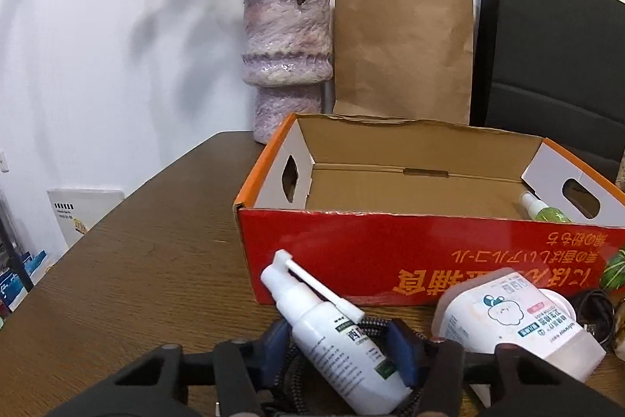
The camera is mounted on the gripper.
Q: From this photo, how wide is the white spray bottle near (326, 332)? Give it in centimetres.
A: 3.4
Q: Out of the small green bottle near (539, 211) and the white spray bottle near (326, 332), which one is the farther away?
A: small green bottle
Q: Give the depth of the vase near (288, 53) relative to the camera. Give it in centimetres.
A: 35.9
